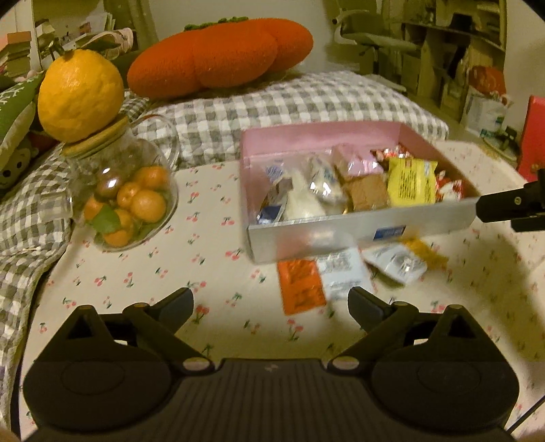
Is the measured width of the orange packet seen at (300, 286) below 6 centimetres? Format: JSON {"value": true}
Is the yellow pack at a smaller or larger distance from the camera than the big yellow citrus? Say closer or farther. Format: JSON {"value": "farther"}
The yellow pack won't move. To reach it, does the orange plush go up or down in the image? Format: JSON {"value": "down"}
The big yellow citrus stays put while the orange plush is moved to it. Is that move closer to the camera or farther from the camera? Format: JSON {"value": "closer"}
